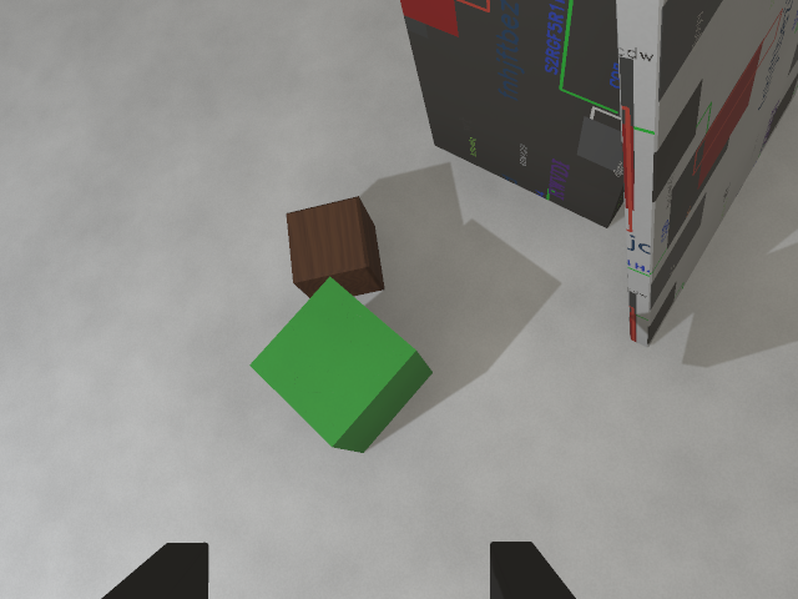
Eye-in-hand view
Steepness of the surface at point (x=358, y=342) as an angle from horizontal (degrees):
0 degrees
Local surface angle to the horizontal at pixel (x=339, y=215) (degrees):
0 degrees
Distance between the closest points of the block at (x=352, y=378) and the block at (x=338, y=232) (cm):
0.6 centimeters
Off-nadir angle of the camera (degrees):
21 degrees
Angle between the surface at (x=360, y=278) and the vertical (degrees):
0 degrees
